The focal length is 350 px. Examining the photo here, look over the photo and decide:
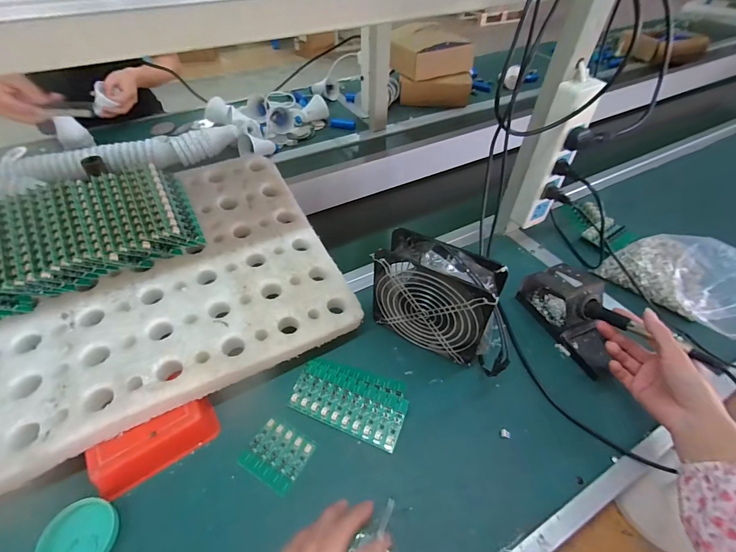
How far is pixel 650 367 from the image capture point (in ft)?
1.375

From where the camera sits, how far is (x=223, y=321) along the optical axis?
17.32 inches

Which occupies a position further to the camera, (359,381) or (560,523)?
(359,381)

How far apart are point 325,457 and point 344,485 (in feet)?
0.117

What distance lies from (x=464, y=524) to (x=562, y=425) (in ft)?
0.548

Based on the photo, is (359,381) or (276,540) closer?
(276,540)

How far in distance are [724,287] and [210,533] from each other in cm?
72.6

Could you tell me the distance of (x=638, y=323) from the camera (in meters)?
0.426

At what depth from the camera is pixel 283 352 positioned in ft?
1.397

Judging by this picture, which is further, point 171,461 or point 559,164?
point 559,164

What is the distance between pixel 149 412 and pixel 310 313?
0.675ft

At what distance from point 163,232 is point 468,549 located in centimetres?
50.6

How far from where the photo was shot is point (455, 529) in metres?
0.347

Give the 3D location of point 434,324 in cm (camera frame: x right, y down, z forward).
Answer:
(8.3, 6.1, 44.5)

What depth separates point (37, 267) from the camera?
1.358ft

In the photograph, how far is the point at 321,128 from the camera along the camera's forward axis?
3.198ft

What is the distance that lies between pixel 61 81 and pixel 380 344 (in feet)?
3.319

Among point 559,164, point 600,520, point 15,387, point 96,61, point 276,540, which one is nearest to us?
point 96,61

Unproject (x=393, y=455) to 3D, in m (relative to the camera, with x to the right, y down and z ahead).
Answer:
(0.028, 0.202, 0.392)

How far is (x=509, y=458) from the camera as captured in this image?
1.295 feet

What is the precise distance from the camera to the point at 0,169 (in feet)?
2.303

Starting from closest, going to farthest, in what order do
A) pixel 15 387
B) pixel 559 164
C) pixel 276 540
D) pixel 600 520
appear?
pixel 276 540 < pixel 15 387 < pixel 559 164 < pixel 600 520

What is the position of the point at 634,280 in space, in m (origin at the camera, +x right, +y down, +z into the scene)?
(0.415, 0.008, 0.554)
